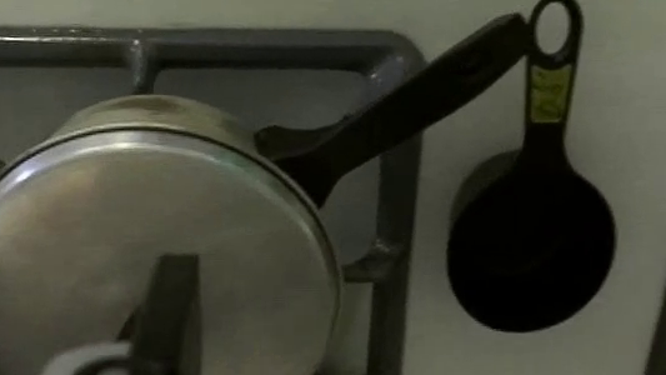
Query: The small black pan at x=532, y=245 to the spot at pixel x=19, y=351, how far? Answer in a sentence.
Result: The segment joining the small black pan at x=532, y=245 and the spot at pixel x=19, y=351 has a length of 23.4 cm.
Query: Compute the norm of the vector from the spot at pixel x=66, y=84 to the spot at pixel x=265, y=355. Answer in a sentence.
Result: The real-world distance between the spot at pixel x=66, y=84 and the spot at pixel x=265, y=355 is approximately 15.6 cm.
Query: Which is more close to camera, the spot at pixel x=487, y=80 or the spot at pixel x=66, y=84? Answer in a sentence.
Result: Comparing how far the spot at pixel x=487, y=80 and the spot at pixel x=66, y=84 are from the camera, the nearer is the spot at pixel x=487, y=80.
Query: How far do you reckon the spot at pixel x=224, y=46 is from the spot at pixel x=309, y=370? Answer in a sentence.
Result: The spot at pixel x=309, y=370 lies at a distance from the spot at pixel x=224, y=46 of about 14.5 cm.
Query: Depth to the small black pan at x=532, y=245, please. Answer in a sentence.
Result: In this image, the depth of the small black pan at x=532, y=245 is roughly 43.2 cm.
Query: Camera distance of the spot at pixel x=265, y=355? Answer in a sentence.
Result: The spot at pixel x=265, y=355 appears at a camera distance of 38.0 cm.
